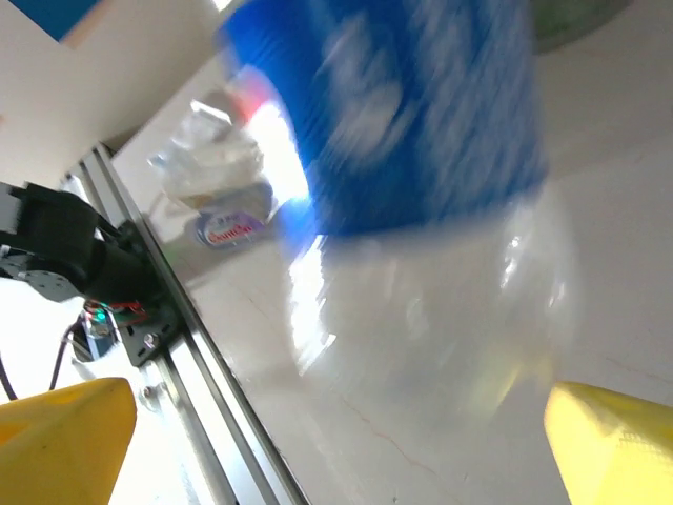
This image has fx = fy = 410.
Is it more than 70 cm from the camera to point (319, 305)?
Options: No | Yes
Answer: No
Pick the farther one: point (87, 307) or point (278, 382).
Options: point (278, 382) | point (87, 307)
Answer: point (87, 307)
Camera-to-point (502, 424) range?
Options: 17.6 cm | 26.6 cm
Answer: 26.6 cm
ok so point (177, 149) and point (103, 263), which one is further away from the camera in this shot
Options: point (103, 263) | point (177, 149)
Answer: point (177, 149)
